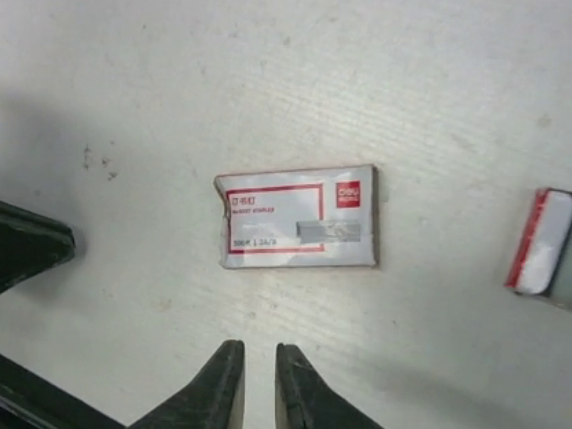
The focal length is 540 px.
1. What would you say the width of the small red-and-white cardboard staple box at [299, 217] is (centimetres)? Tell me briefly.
Something like 4.0 centimetres.
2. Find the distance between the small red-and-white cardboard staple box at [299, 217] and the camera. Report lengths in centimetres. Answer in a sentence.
I'd say 22.2 centimetres.
